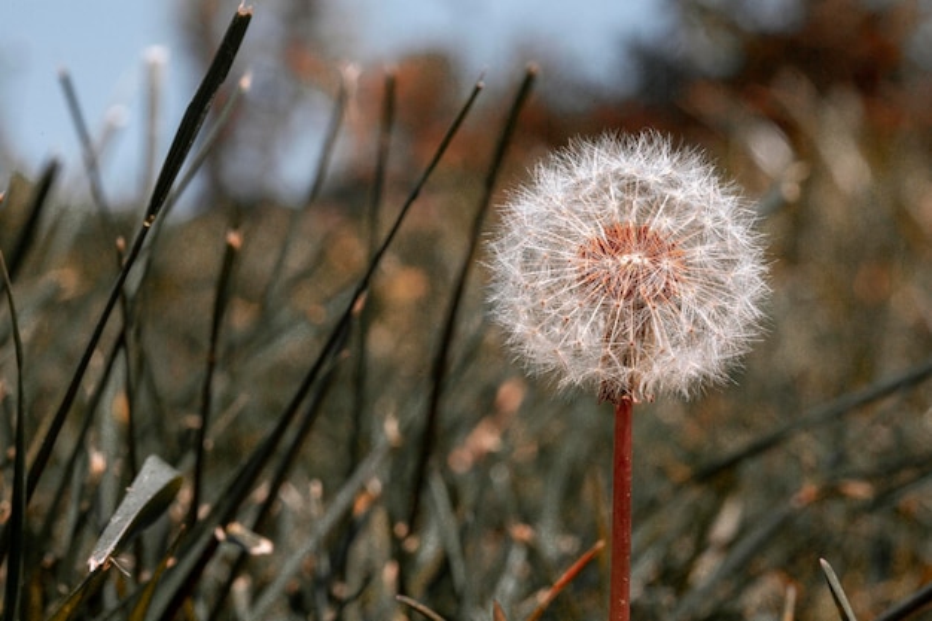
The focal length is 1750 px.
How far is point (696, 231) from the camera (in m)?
0.286
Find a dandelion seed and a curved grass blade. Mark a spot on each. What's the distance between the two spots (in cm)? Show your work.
Dandelion seed: at (627, 270), depth ≈ 26.5 cm
Curved grass blade: at (457, 298), depth ≈ 33.8 cm
Gap in the image plane ≈ 2.6 cm
Depth gap = 33.8 - 26.5 = 7.3 cm
Distance = sqrt(gap in the image plane^2 + depth gap^2) = sqrt(2.6^2 + 7.3^2) = 7.7 cm
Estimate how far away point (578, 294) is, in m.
0.270
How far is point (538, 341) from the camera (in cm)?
27.9
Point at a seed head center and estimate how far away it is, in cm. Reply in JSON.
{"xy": [632, 264], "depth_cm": 26.5}
